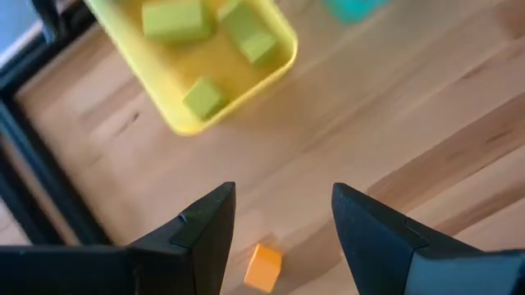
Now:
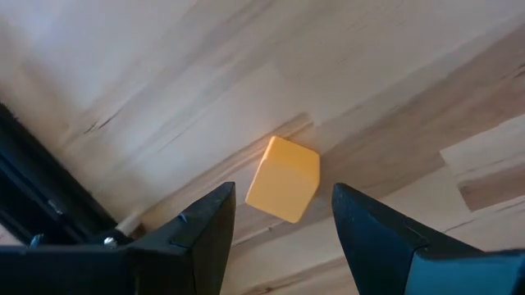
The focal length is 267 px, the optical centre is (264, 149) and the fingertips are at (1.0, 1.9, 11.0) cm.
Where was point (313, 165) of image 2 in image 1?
[278, 261]
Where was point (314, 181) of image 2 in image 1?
[278, 269]
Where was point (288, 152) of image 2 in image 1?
[265, 253]
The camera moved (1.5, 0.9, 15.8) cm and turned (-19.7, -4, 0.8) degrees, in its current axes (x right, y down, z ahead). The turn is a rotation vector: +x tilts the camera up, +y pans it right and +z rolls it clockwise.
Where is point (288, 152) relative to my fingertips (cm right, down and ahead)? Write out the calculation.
In image 1: (265, 253)
Lens distortion: small
Without the rotation = (265, 253) rotated by (19.7, 4, -0.8) degrees = (284, 156)
Shift in x = 284 - 288 = -4 px, too small to triangulate
Depth by eye ~ 13.4 cm
Right of the camera = (x - centre x) * depth / focal length = (288 - 264) * 13.4 / 267 = 1.2 cm
Down from the camera = (y - centre y) * depth / focal length = (152 - 149) * 13.4 / 267 = 0.2 cm
From the fingertips = (right, down, depth) - fingertips = (1.2, 0.2, 13.4) - (1.0, 1.9, 11.0) = (0.2, -1.7, 2.4) cm
Between the fingers? no
